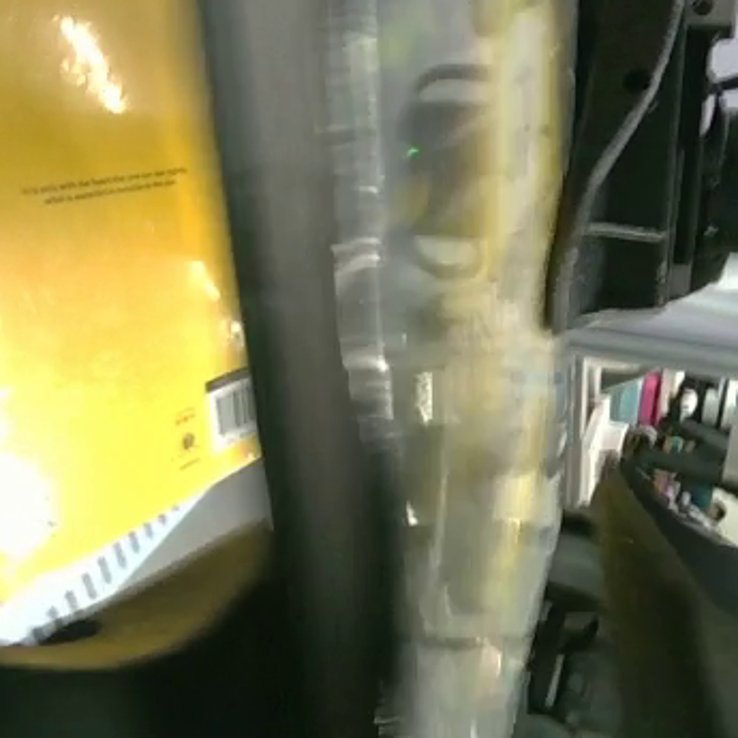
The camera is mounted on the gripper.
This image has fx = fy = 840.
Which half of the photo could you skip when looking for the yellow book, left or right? right
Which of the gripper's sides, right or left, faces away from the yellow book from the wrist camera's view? right
